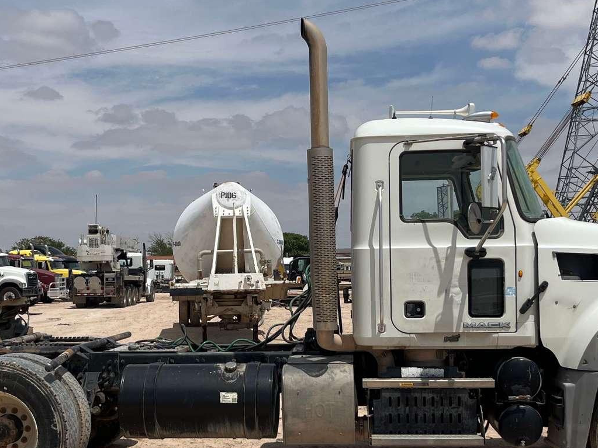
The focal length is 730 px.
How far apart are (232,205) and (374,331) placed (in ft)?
31.1

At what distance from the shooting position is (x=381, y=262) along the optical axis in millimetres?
5637

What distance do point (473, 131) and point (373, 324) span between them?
166 centimetres

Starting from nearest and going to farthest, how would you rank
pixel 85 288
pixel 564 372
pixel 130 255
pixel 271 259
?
1. pixel 564 372
2. pixel 271 259
3. pixel 85 288
4. pixel 130 255

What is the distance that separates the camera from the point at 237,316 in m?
14.7

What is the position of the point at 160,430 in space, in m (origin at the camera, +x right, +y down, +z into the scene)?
(-1.12, 1.67, 5.74)

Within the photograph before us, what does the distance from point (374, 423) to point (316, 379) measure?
1.85 ft

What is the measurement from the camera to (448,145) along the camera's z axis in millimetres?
5643

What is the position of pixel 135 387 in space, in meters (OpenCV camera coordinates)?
(-1.33, 1.33, 5.79)

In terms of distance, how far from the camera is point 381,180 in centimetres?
570

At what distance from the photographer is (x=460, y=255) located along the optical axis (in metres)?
5.59

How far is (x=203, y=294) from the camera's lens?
14.5 meters

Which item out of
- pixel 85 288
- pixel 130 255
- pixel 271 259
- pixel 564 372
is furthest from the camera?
pixel 130 255

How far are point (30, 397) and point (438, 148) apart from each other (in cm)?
368

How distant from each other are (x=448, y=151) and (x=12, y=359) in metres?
3.78

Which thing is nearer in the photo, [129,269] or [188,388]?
[188,388]

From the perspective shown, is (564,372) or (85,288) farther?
(85,288)

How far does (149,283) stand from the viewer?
38.5 m

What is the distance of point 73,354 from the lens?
19.6ft

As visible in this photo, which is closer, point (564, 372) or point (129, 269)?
point (564, 372)

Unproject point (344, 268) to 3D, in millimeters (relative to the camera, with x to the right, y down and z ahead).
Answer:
(379, 377, 6069)

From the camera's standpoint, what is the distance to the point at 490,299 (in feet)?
18.2

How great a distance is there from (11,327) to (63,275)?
30544 millimetres
